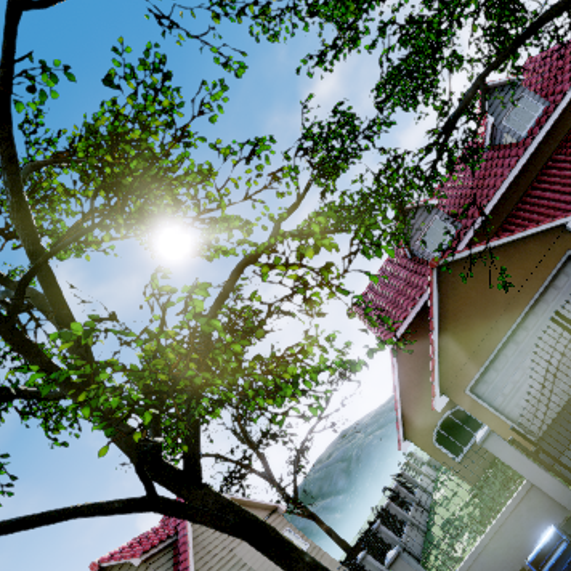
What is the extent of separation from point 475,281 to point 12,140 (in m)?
11.5

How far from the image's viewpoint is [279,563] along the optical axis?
8.34m

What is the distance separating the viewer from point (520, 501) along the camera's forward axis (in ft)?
32.0

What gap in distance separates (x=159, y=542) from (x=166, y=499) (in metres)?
11.7

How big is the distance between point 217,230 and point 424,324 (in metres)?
13.2

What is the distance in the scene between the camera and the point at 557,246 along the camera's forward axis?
556 inches

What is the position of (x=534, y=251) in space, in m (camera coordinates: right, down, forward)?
(7.36, -1.03, 14.31)

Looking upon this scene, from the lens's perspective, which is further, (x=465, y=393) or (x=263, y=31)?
(x=465, y=393)

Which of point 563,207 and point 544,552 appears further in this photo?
point 563,207

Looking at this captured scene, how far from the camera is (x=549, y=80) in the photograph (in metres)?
21.5

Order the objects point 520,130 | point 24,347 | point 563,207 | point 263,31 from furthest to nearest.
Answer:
point 520,130 > point 563,207 > point 263,31 > point 24,347

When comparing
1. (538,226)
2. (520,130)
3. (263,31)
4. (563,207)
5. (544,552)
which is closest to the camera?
(544,552)

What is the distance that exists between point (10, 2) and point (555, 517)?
1317 centimetres

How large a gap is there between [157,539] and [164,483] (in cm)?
1146

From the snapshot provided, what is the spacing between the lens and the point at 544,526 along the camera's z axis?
953 centimetres

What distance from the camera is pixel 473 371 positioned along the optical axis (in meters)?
14.4

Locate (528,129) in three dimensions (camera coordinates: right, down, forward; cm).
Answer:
(1002, -637, 2056)

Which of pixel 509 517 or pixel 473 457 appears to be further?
pixel 473 457

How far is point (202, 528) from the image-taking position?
778 inches

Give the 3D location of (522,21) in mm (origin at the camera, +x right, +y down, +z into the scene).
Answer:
(5433, -5939, 11722)

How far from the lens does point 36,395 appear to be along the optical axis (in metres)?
10.2

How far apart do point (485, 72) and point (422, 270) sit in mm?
11068

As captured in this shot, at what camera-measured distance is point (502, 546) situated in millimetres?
9743
